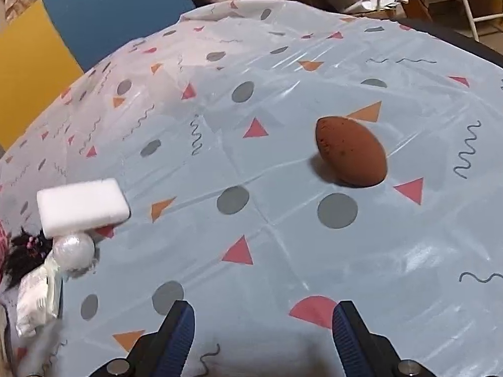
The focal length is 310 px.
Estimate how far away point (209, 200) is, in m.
0.283
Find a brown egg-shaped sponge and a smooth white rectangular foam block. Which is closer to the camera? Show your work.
Brown egg-shaped sponge: pixel (349, 158), depth ≈ 21.5 cm
Smooth white rectangular foam block: pixel (83, 204), depth ≈ 28.2 cm
Compare the depths: 21.5 < 28.2
Answer: brown egg-shaped sponge
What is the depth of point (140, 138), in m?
0.387
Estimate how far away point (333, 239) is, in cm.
21.7
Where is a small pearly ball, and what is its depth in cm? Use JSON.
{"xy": [73, 250], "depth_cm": 26.6}
